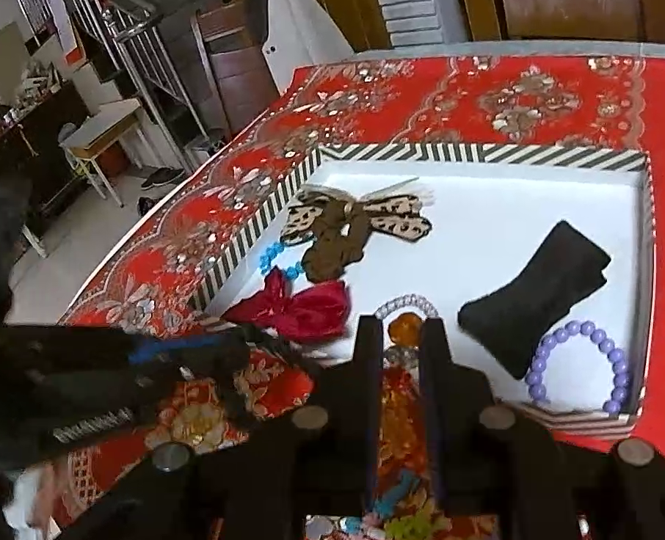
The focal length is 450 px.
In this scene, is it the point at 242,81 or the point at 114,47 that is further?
the point at 114,47

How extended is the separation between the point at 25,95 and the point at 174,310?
4.025 meters

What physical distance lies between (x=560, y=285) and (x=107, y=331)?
0.262m

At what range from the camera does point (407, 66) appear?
2.063ft

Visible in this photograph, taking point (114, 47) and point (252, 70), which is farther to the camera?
point (114, 47)

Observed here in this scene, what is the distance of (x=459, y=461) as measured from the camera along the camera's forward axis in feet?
0.251

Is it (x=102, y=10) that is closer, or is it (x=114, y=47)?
(x=102, y=10)

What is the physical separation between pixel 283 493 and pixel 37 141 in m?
3.683

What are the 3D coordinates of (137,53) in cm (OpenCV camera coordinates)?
(-110.6, -112.5, 208.7)

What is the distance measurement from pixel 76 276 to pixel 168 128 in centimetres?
98.7

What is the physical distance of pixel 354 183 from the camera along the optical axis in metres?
0.455

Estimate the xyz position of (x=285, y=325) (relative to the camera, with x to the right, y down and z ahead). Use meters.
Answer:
(-0.032, 0.038, 0.303)

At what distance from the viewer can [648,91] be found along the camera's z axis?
1.272ft

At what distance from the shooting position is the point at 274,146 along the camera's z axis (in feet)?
1.974

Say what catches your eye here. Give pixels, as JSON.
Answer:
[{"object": "amber bead bracelet", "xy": [402, 332]}]

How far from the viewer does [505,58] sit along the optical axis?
1.738ft

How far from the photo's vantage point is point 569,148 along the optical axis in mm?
318

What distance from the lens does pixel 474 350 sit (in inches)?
10.84
